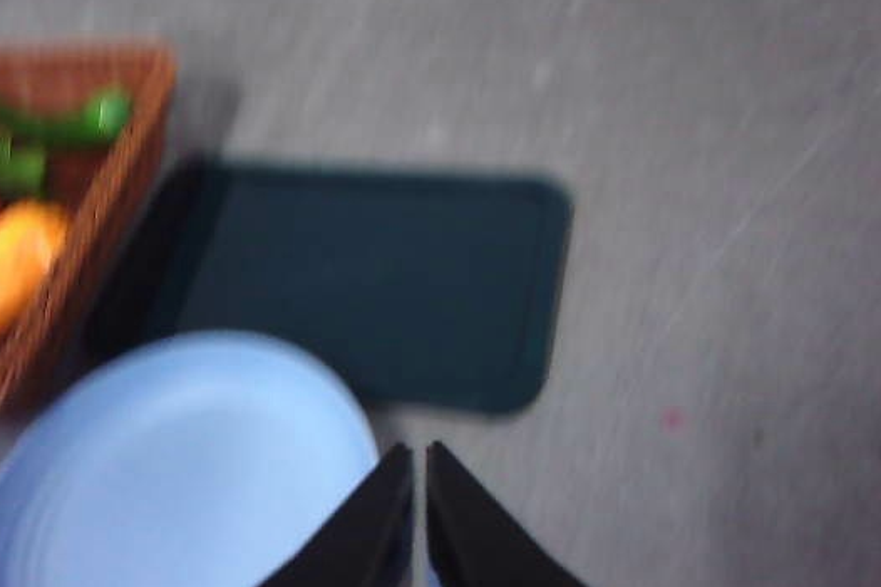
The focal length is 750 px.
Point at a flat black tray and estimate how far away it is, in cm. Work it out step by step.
Pixel: (370, 285)
Edge pixels: (123, 261), (558, 299)
Size in the image = sqrt((558 - 123)^2 + (299 - 261)^2) = 437 px
Physical size: about 26.4 cm
Distance from the camera = focal length * physical size / size in the image = 750 * 26.4 / 437 = 45.3 cm
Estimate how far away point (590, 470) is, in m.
0.353
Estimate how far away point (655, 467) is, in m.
0.349
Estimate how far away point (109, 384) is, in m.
0.391
